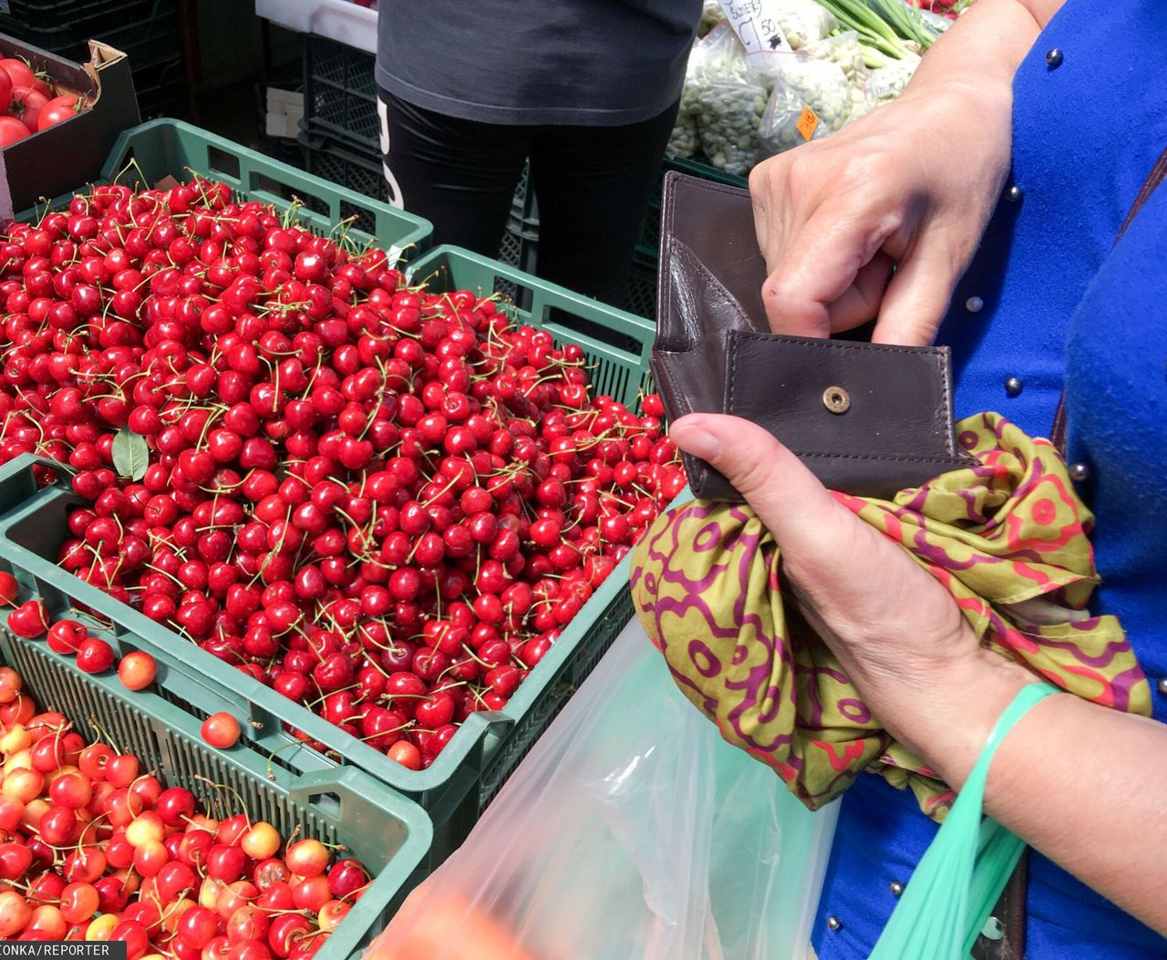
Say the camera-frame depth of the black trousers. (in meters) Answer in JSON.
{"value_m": 1.57}
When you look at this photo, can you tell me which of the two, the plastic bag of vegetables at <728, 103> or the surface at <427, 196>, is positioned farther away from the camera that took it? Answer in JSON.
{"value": "plastic bag of vegetables at <728, 103>"}
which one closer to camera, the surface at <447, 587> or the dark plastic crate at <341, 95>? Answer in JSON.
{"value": "surface at <447, 587>"}
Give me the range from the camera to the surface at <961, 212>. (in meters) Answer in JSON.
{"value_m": 0.98}
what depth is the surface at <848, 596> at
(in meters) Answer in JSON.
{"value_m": 0.87}
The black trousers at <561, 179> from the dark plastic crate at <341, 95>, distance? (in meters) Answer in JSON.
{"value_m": 0.63}
